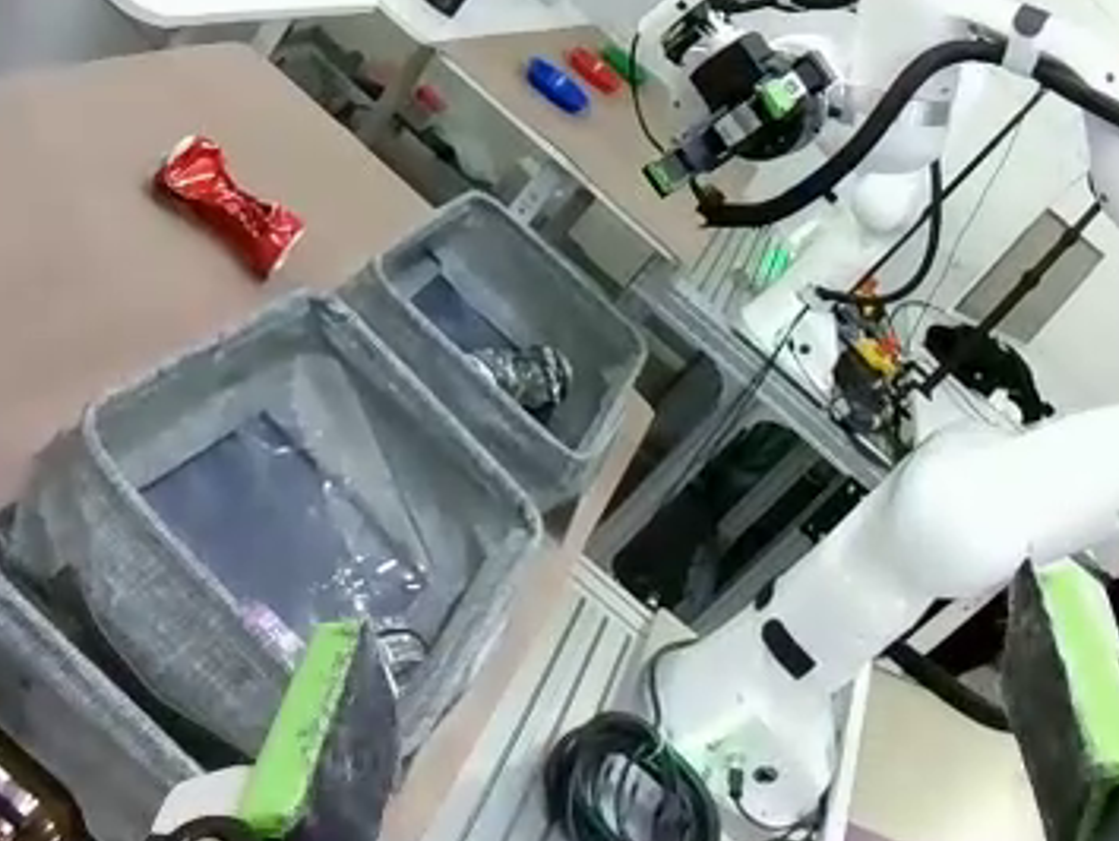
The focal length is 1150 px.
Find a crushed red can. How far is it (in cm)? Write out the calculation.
Location: (263, 229)
Opposite edges: (172, 154), (287, 254)
Size in the image = √((287 − 172)² + (254 − 154)²) = 152 px
Real size ≈ 12.0 cm
Distance = focal length × real size / size in the image = 1150 × 12.0 / 152 = 90.8 cm
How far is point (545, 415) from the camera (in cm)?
99.1
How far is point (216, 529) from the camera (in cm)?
64.1
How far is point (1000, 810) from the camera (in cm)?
105.7
